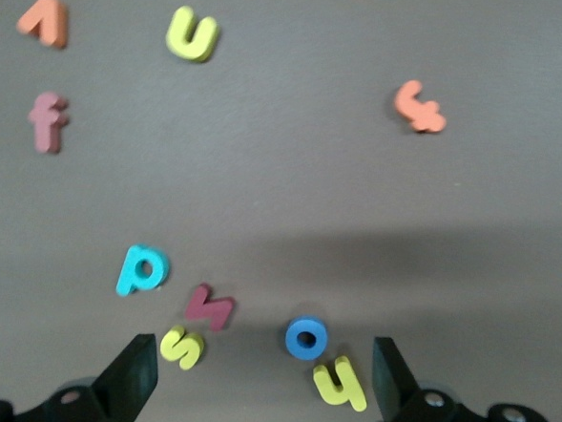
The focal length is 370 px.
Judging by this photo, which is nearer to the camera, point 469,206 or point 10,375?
point 469,206

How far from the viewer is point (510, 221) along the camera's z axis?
20.8 cm

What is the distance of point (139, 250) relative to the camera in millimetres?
220

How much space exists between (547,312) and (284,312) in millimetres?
155

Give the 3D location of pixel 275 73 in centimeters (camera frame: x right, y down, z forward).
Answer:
(-0.3, -7.9, 21.1)

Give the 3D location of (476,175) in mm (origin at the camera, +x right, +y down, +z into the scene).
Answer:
(112, -20, 207)

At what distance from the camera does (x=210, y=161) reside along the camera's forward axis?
22.0 cm

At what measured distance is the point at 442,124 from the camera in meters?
0.198

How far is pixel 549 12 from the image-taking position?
0.641ft

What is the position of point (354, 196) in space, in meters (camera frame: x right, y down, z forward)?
(0.043, -0.009, 0.214)

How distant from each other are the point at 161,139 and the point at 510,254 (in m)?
0.216

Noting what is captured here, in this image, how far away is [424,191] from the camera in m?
0.210

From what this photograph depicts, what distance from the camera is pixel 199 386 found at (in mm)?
235

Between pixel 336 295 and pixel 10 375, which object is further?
pixel 10 375

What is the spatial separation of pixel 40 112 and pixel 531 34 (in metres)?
0.282

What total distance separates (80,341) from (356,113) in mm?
223

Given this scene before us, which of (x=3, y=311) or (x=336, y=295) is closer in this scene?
(x=336, y=295)

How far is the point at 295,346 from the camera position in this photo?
216mm

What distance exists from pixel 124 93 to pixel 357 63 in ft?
0.450

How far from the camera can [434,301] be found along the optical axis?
216 millimetres

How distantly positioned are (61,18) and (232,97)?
108 millimetres
